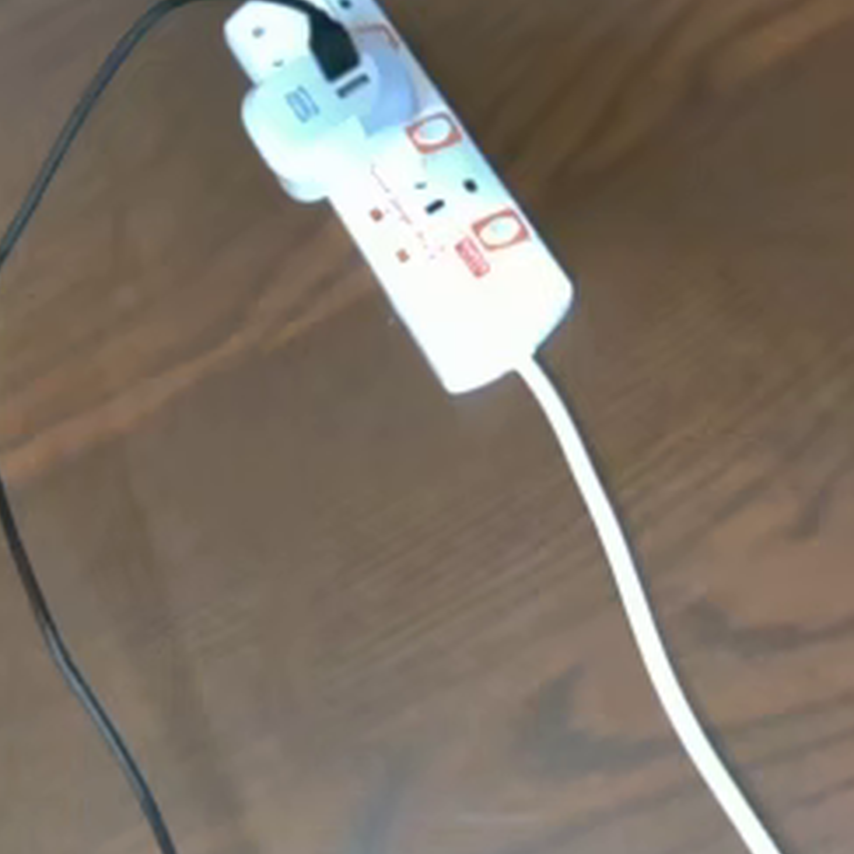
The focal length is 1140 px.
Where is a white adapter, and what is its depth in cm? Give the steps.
Position in the image: (365, 148)
Edges: (342, 215), (465, 128)
Apparent span = sqrt((465 - 342)^2 + (215 - 128)^2) = 151 px
Actual span ≈ 6.5 cm
Depth = focal length * actual span / apparent span = 1140 * 6.5 / 151 = 49.1 cm
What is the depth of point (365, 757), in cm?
45.4
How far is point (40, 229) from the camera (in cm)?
54.4
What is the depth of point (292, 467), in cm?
48.8
